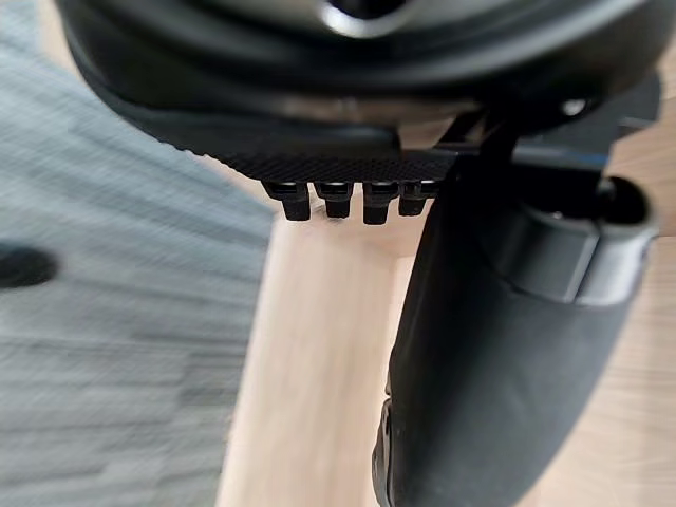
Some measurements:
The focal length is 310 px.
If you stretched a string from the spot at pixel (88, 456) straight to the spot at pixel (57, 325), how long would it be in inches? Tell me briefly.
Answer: The distance from the spot at pixel (88, 456) to the spot at pixel (57, 325) is 8.6 inches.
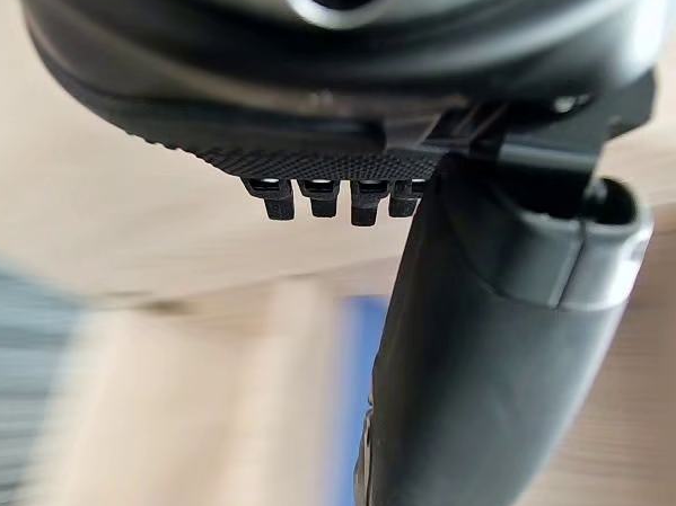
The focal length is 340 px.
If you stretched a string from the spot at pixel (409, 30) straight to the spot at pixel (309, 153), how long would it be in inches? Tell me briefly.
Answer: The distance from the spot at pixel (409, 30) to the spot at pixel (309, 153) is 1.1 inches.
